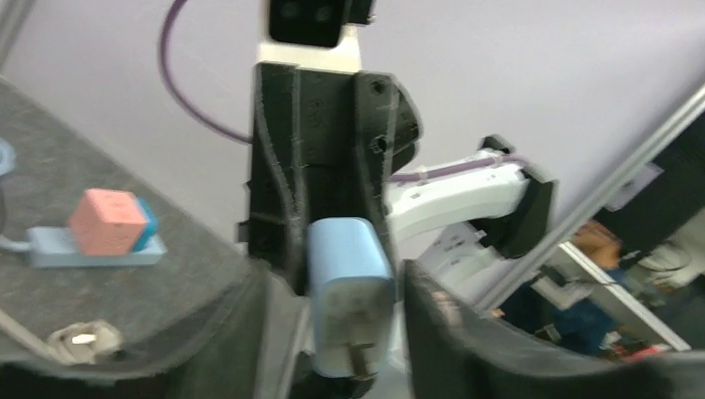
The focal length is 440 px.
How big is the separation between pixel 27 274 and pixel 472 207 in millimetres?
491

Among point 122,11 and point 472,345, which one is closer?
point 472,345

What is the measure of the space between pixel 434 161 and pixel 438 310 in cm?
73.5

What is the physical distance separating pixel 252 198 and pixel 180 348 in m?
0.15

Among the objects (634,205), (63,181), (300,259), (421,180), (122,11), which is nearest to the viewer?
(300,259)

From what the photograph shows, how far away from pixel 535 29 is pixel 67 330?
31.84 inches

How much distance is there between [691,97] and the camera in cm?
76.9

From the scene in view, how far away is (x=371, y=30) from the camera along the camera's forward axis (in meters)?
0.76

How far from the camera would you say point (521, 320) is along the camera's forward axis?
132.5 cm

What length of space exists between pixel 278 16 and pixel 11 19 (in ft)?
2.60

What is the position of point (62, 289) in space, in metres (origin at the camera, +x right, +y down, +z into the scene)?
(-0.335, 0.104, 0.483)

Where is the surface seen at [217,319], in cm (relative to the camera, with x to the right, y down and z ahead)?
(-2.9, 2.5, 9.0)

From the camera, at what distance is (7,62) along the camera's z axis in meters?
0.78

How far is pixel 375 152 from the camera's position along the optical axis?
0.21m

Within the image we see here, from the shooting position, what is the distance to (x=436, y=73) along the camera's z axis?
776 millimetres

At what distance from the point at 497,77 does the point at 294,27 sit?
62.5 centimetres

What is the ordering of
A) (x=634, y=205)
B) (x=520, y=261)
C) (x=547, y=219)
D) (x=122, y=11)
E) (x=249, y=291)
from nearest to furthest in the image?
(x=249, y=291)
(x=547, y=219)
(x=122, y=11)
(x=520, y=261)
(x=634, y=205)

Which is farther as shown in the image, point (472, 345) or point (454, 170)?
point (454, 170)

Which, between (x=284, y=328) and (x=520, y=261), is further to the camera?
(x=520, y=261)

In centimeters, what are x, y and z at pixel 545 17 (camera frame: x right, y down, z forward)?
(32.7, -30.8, 75.2)

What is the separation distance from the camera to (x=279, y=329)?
2.339 ft

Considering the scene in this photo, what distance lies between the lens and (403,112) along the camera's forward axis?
325 millimetres

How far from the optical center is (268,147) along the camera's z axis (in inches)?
7.87
